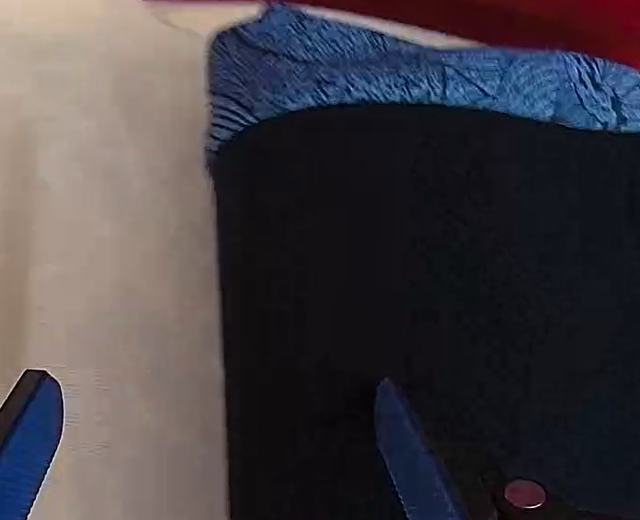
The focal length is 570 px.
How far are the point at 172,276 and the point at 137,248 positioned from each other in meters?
0.02

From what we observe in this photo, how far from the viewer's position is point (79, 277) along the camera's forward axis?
0.677ft

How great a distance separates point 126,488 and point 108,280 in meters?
0.09

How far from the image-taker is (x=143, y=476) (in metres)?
0.21

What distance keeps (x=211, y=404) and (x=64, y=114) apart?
0.445ft

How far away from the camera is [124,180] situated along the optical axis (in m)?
0.22

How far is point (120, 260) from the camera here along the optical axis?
0.21 metres

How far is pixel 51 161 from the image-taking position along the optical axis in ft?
0.68

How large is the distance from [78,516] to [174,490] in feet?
0.14

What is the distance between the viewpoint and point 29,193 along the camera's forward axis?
7.92 inches

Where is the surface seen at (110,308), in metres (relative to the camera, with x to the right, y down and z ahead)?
(-0.081, 0.020, 0.211)

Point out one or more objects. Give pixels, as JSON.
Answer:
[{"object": "black pants", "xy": [489, 340]}, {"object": "blue patterned waistband", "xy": [470, 71]}]

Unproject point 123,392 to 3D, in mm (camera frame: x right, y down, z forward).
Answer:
(-76, 54, 210)

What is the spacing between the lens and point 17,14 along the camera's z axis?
0.21 m

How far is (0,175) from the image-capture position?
0.20 metres
